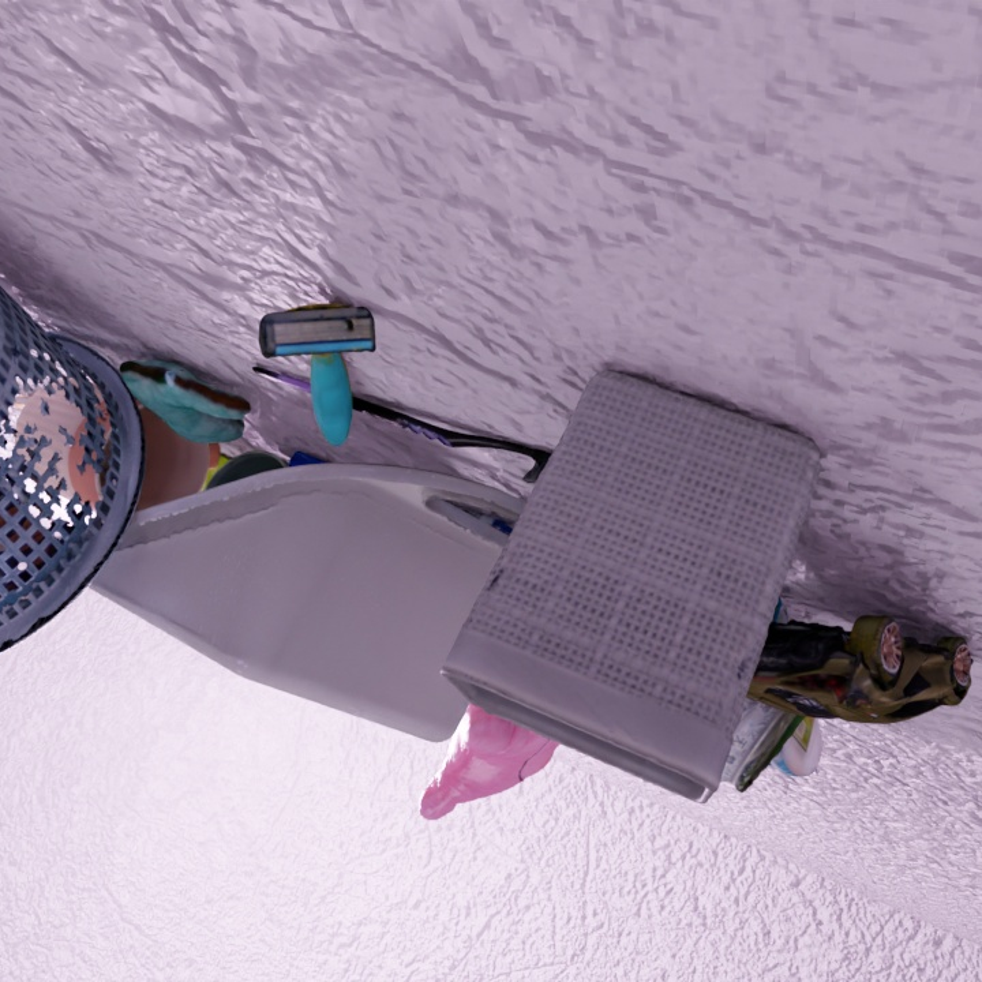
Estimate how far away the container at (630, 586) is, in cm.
41.7
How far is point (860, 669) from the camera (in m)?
0.486
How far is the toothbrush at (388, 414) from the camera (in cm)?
56.3
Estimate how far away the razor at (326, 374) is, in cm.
51.9
